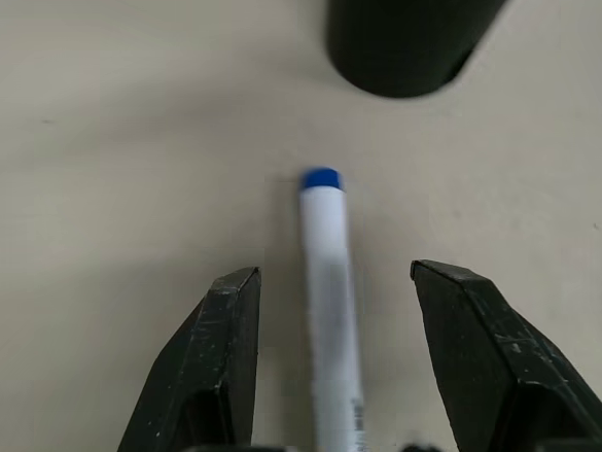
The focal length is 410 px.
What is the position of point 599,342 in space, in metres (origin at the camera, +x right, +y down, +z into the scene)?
(0.093, 0.036, 0.125)

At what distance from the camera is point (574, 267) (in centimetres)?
13.4

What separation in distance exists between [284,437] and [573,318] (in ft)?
0.32

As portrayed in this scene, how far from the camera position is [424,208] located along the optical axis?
13.7cm

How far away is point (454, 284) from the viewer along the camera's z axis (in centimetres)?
8.2

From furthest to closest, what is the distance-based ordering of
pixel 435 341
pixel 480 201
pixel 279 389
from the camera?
pixel 480 201 → pixel 279 389 → pixel 435 341

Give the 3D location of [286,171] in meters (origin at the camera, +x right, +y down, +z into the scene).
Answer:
(-0.005, -0.019, 0.141)

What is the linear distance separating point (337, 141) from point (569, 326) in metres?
0.10

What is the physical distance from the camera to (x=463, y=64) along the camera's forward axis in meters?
0.16

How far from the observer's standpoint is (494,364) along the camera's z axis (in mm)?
66

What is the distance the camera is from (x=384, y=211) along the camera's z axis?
135 millimetres

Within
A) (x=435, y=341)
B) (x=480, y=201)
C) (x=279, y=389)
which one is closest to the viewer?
(x=435, y=341)

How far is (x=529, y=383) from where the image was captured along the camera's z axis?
0.06 m

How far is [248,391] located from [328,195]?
0.07 metres

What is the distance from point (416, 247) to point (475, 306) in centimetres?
5.8

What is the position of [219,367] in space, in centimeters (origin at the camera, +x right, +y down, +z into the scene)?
(-1.3, 2.2, 6.4)

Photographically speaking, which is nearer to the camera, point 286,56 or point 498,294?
point 498,294

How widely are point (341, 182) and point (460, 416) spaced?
81mm

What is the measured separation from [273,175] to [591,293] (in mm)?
112

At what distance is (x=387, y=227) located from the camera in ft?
0.44

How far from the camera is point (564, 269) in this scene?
13.3 cm

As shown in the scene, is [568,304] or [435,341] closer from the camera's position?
[435,341]

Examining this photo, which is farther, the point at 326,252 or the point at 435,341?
the point at 326,252
